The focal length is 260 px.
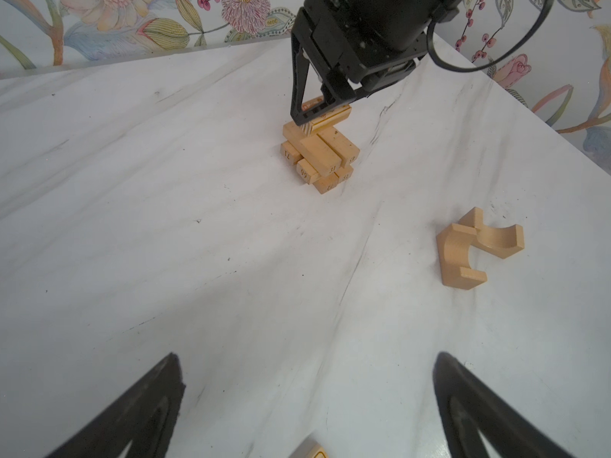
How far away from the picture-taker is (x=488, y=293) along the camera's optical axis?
284 mm

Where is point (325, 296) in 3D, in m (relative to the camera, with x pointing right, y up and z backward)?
(0.020, -0.062, -0.255)

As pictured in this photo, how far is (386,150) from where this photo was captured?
36.5 centimetres

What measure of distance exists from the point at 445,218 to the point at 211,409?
0.312 m

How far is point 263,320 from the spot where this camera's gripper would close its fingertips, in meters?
0.149

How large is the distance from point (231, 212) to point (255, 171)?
61mm

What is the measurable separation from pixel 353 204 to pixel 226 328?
188 mm

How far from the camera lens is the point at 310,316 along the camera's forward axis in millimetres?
244

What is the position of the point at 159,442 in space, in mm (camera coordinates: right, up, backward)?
(-46, -63, -84)

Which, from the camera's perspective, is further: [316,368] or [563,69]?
[563,69]

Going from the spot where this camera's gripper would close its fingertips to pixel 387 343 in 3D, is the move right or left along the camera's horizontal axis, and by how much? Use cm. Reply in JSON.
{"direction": "right", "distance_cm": 7.7}

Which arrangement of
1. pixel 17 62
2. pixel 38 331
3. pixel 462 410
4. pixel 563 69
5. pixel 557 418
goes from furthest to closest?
pixel 563 69 > pixel 17 62 > pixel 557 418 > pixel 38 331 > pixel 462 410

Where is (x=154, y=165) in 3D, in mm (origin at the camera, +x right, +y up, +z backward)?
(-173, 68, -295)

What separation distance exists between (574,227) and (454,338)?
10.51 inches

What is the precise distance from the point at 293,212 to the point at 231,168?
0.091m

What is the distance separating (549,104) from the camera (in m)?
0.512

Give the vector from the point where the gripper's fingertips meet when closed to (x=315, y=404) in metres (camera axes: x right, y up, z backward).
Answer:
(0.008, -0.085, -0.118)

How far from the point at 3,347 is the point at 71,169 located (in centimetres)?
16.5

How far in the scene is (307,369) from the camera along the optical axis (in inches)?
8.81

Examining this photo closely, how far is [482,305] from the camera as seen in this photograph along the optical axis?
277 millimetres

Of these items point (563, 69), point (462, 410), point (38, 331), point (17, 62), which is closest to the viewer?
point (462, 410)

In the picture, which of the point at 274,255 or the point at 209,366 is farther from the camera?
the point at 274,255

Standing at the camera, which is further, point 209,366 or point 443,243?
point 443,243

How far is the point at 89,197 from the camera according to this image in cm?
26.5

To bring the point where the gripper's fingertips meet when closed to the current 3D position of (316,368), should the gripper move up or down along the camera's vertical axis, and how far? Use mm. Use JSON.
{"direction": "down", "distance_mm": 64}

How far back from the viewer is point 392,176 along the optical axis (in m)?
0.345

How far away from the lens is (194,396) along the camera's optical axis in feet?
0.669
